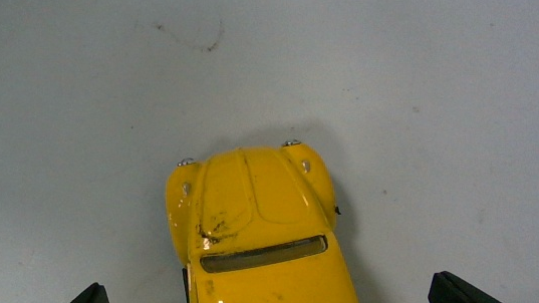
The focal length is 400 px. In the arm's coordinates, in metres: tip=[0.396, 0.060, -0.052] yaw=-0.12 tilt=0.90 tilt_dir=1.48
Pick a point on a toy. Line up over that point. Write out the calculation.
Toy: at (274, 291)
Where the gripper would land: (250, 286)
Offset right in the picture ≈ 0.005 m
Offset up in the picture ≈ -0.002 m
Picture right, in the arm's axes = (cos(yaw), sin(yaw)) = (cos(-0.12), sin(-0.12)) = (0.993, -0.120)
Picture up, in the arm's axes = (-sin(yaw), cos(yaw)) = (0.120, 0.993)
Move = offset right · picture right + offset up · picture up = 0.005 · (0.993, -0.120) + (-0.002) · (0.120, 0.993) = (0.005, -0.003) m
Goal = tip + move = (0.396, 0.060) + (0.005, -0.003) = (0.401, 0.057) m
Distance to move = √(0.005² + (-0.003)²) = 0.006 m
Lined up before moving (within 0.02 m)? 0.006 < 0.02, so yes
